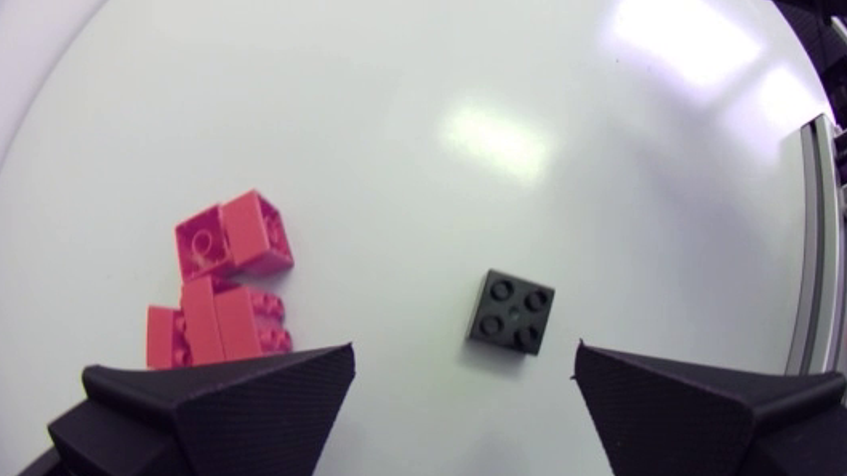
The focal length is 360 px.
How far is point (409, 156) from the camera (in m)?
0.184
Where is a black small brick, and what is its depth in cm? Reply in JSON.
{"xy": [513, 311], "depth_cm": 15.3}
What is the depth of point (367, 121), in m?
0.187
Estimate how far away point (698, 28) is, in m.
0.241
